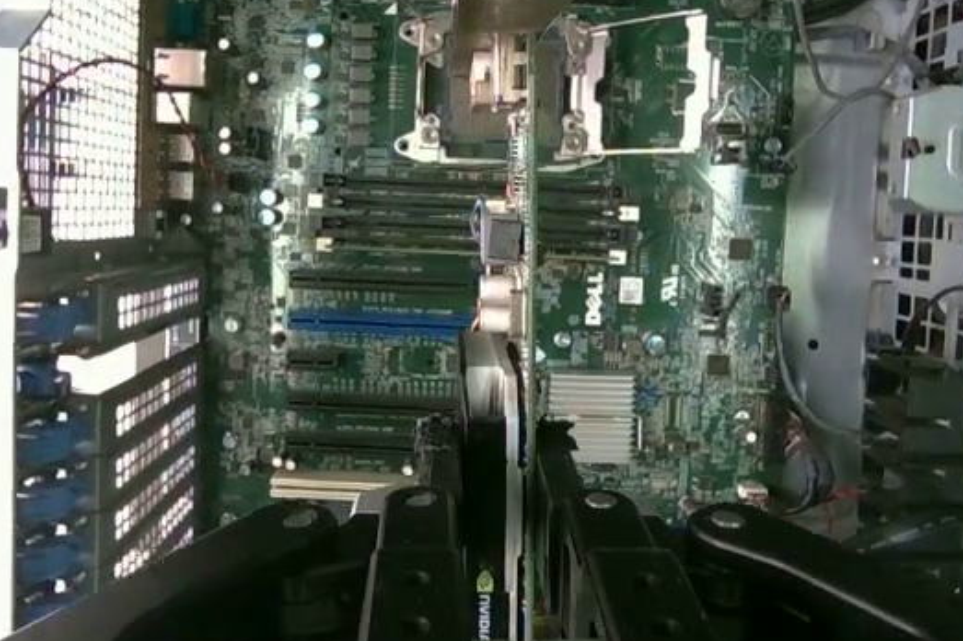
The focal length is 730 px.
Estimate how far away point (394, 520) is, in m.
0.10
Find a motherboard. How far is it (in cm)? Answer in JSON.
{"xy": [358, 223], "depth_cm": 35.5}
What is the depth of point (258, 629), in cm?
9.0
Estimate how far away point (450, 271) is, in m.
0.36
